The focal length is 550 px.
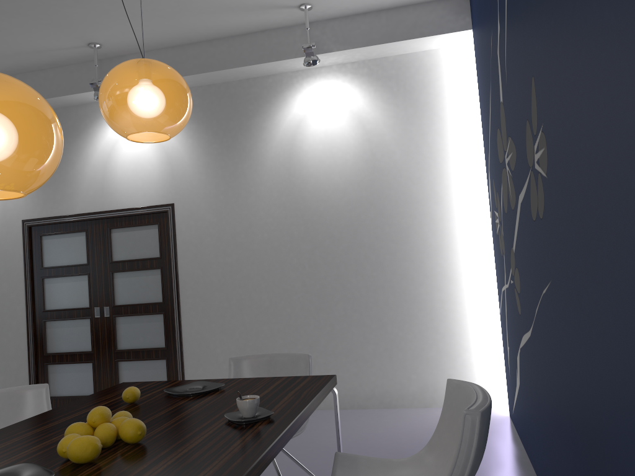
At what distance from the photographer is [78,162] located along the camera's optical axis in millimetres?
5730

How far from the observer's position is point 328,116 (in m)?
5.17

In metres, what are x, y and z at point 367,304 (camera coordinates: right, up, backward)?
(0.46, -0.61, -5.01)

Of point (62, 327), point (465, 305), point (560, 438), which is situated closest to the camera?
point (560, 438)

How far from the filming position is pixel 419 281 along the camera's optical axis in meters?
4.92

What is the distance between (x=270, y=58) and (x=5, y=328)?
3969 mm

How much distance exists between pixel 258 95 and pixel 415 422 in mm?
3294

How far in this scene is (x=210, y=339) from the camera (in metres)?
5.33

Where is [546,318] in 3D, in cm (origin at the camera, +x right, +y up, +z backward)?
(102, -36, -245)

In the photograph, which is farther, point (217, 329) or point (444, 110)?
point (217, 329)

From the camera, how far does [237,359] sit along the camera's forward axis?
3309mm

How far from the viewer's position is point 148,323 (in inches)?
217

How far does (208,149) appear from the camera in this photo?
5.42 m

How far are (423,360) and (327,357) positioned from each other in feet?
2.84

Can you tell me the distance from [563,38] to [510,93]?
1.22 meters

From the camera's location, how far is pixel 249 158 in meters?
5.32

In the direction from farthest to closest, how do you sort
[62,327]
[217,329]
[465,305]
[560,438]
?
[62,327] > [217,329] > [465,305] > [560,438]

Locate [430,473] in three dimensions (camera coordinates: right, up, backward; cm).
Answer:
(42, -89, -207)

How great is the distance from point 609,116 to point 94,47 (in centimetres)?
483

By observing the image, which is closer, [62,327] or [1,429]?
[1,429]

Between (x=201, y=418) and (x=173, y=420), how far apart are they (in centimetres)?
10

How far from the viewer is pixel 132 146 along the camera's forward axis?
18.4ft
